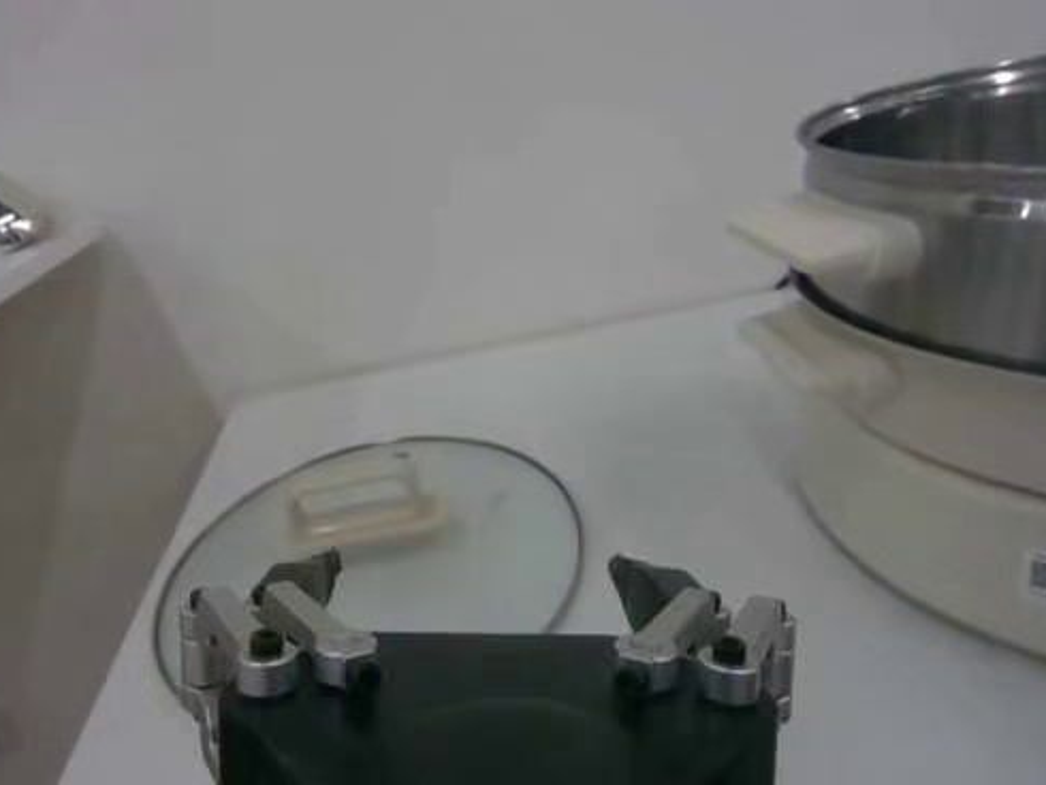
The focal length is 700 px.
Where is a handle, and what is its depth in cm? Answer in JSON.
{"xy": [835, 237], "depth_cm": 28.1}
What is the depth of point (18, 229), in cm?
57.7
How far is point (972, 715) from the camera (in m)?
0.300
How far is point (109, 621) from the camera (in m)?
0.876
